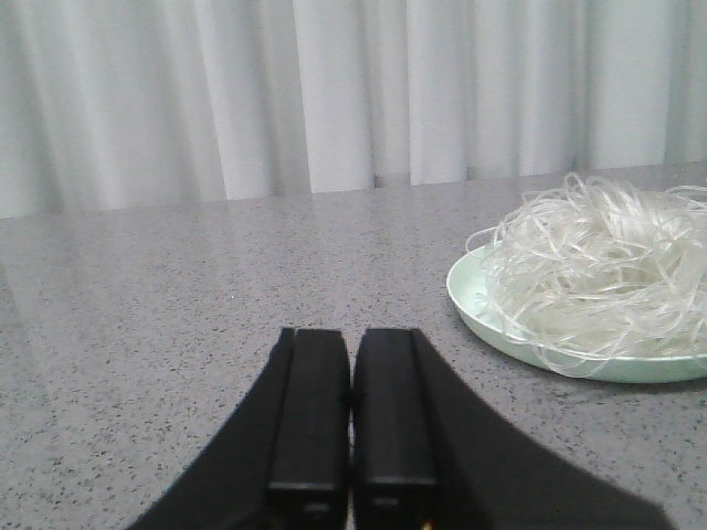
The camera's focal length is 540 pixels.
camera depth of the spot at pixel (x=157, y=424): 28 cm
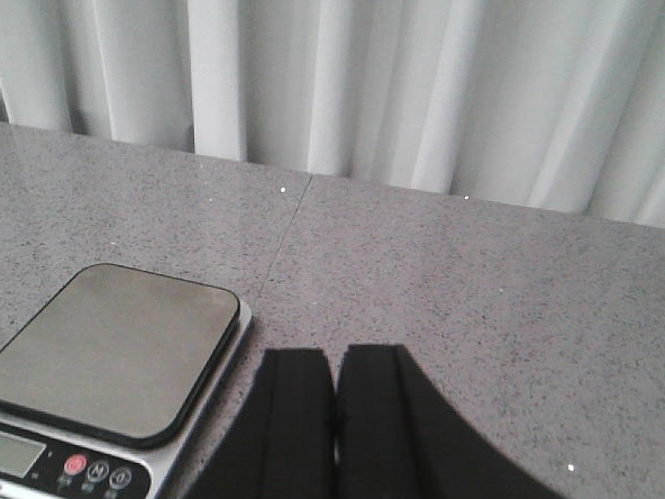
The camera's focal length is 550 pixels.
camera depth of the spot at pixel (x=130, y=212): 58 cm
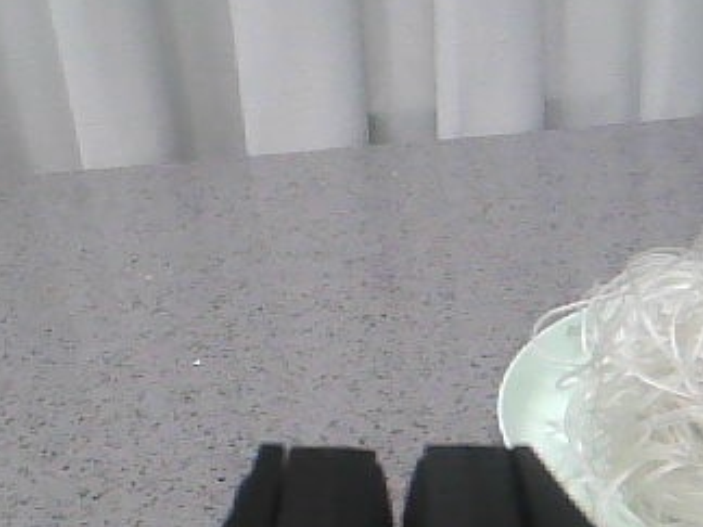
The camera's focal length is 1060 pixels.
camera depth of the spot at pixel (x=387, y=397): 44 cm
